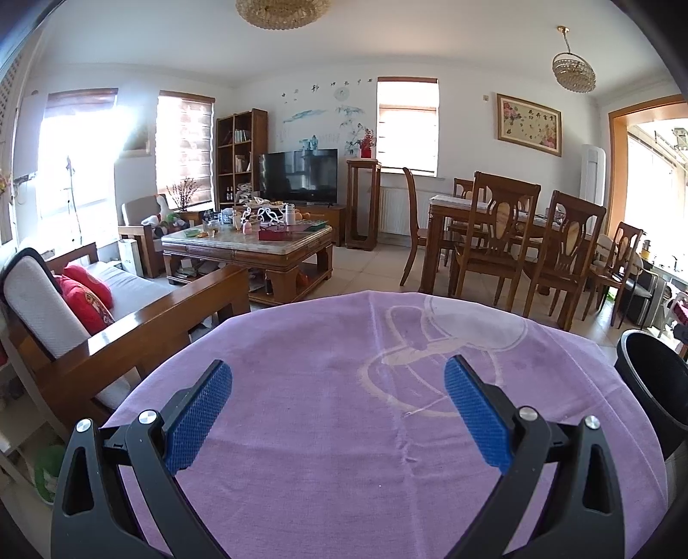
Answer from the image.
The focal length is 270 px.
<question>What distance is the point at [550, 187] from the camera at (metres)? Tell me briefly.</question>
<answer>The point at [550, 187] has a depth from the camera of 2.5 m.</answer>
<question>What distance is the point at [542, 316] from the camera at (metres)? Tell me briefly.</question>
<answer>The point at [542, 316] has a depth from the camera of 1.8 m.</answer>
<question>What distance is the point at [167, 341] from the camera at (metres)? Tell me briefly.</question>
<answer>The point at [167, 341] has a depth from the camera of 0.7 m.</answer>
<question>What distance is the point at [416, 221] from the camera at (metres)? Tell me briefly.</question>
<answer>The point at [416, 221] has a depth from the camera of 2.1 m.</answer>
<question>What distance is the point at [162, 384] from the camera at (metres)? Tell me briefly.</question>
<answer>The point at [162, 384] has a depth from the camera of 0.2 m.</answer>
<question>What distance is the point at [305, 155] from the camera at (metres)? Tell me briefly.</question>
<answer>The point at [305, 155] has a depth from the camera of 3.3 m.</answer>
<question>distance from the point at [379, 482] to the point at [550, 187] (metres)? Tell me briefly.</question>
<answer>As the crow flies, the point at [379, 482] to the point at [550, 187] is 4.0 m.</answer>
<question>Say how far the point at [167, 341] is from the point at [416, 221]. Answer in metres. Tell me briefly.</question>
<answer>The point at [167, 341] and the point at [416, 221] sit about 2.0 m from each other.</answer>
